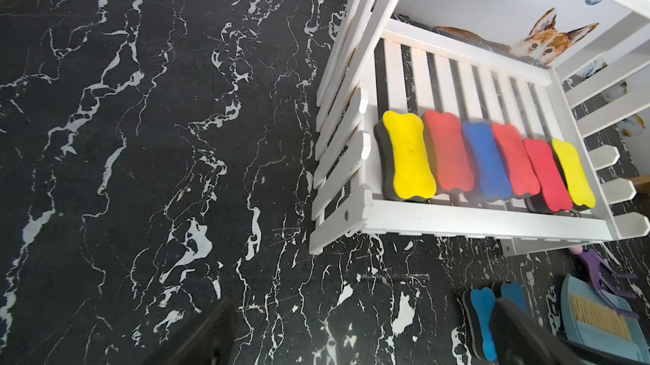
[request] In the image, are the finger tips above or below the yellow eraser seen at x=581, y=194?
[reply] below
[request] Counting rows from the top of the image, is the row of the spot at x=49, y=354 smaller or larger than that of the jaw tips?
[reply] larger
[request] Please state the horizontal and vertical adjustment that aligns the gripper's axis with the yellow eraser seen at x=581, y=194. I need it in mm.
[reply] right 219 millimetres and down 63 millimetres
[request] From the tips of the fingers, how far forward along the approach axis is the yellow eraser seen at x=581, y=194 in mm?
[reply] 167 millimetres
